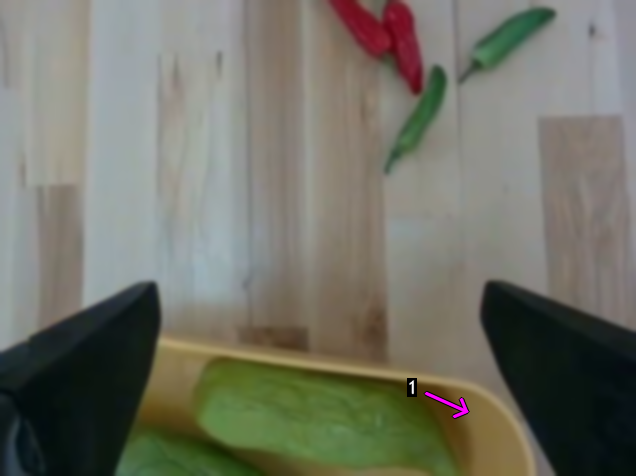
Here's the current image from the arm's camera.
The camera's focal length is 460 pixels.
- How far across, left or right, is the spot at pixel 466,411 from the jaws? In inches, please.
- 3.0 in right
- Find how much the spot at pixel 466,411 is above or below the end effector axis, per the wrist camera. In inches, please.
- 3.8 in down
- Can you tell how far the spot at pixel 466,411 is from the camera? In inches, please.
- 8.2 in
